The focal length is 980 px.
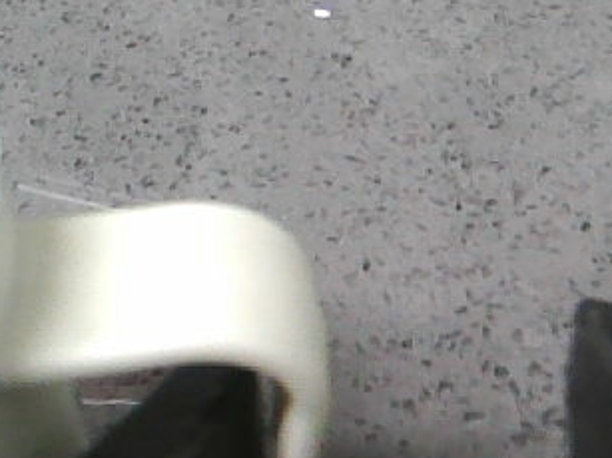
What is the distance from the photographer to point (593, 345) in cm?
10.2

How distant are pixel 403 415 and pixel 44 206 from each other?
93 mm

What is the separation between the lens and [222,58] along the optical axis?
0.838ft

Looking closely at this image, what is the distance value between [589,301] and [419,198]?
101 millimetres

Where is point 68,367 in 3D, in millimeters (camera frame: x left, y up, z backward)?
(18, -11, -82)

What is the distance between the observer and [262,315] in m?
0.086

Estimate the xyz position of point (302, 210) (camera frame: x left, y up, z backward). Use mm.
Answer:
(1, 4, -214)

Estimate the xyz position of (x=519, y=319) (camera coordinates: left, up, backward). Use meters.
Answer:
(-0.041, -0.017, -0.189)

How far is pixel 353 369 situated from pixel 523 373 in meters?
0.031

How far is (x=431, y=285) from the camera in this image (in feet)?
0.644

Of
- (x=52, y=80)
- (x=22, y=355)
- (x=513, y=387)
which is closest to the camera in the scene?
(x=22, y=355)

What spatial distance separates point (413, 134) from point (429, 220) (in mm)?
29

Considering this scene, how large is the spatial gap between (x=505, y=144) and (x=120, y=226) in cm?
14.7

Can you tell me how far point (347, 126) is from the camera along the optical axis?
0.233 metres

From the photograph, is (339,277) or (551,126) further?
(551,126)

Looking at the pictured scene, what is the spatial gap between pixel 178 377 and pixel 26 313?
0.73 inches

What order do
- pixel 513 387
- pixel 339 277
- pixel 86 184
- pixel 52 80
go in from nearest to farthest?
pixel 513 387 < pixel 339 277 < pixel 86 184 < pixel 52 80

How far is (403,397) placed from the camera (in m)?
0.178

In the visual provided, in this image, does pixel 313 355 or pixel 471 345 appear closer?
pixel 313 355

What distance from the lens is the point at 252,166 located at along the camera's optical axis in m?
0.225

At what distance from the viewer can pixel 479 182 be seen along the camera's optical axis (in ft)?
0.711

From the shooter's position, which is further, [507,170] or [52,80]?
[52,80]

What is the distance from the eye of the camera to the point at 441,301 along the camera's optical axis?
19.3cm
